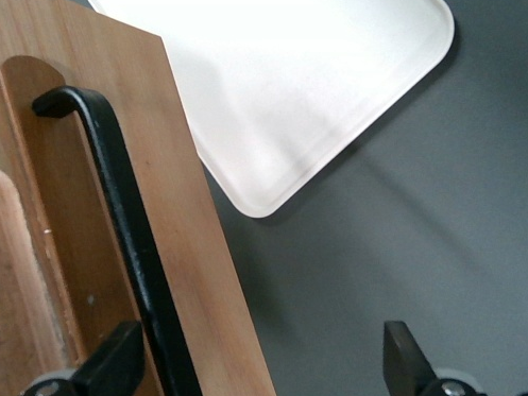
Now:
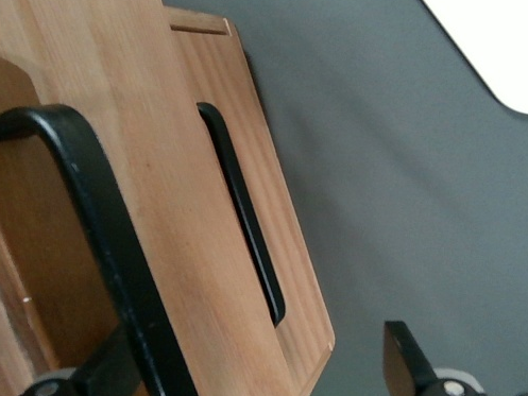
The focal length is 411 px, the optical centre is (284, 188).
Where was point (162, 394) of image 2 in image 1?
moved
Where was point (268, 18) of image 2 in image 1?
hidden
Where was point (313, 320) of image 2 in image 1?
hidden
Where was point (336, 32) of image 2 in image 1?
hidden
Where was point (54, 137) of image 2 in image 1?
moved
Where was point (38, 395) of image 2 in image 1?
on the gripper
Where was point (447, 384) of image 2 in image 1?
on the gripper
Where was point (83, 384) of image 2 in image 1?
on the gripper
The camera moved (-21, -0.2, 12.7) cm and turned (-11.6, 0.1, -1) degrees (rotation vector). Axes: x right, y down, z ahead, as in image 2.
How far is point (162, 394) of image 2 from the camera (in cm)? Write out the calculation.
Match in image 1: it moved, so can't triangulate
Depth by eye ≈ 12.1 cm
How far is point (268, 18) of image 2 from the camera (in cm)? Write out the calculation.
Match in image 1: hidden, so can't triangulate
Depth by eye ≈ 37.3 cm
